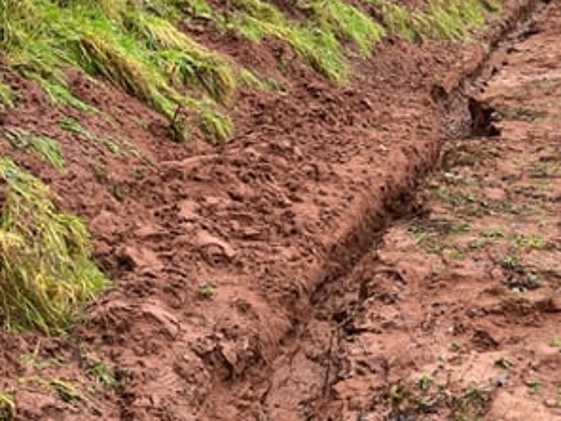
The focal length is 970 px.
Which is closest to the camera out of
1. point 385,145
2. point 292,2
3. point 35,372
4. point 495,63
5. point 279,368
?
point 35,372

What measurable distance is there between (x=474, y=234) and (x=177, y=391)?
2082 millimetres

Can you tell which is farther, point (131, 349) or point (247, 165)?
point (247, 165)

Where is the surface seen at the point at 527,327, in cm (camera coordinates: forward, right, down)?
(427, 110, 52)

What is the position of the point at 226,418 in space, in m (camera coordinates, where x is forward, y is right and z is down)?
(4.12, -0.21, 0.84)

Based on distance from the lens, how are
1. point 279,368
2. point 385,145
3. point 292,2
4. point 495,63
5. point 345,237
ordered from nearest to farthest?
1. point 279,368
2. point 345,237
3. point 385,145
4. point 292,2
5. point 495,63

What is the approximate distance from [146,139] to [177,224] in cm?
81

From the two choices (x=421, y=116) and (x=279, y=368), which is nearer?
(x=279, y=368)

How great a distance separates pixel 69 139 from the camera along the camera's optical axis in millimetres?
5176

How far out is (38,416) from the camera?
3.59 meters

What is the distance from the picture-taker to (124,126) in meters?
5.65

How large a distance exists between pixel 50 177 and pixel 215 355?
4.08 ft

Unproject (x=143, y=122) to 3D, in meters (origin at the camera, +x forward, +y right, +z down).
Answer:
(5.80, -0.78, -0.51)

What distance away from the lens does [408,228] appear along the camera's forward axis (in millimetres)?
5705

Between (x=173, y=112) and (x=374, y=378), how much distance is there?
2538 millimetres

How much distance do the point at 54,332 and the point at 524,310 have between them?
79.2 inches

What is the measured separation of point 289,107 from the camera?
7022 millimetres

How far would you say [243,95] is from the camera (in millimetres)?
6857

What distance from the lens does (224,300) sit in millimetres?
4653

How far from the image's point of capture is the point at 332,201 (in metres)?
5.89

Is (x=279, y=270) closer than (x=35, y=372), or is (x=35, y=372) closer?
(x=35, y=372)

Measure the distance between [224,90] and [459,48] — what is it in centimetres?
559

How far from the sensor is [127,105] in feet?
19.3
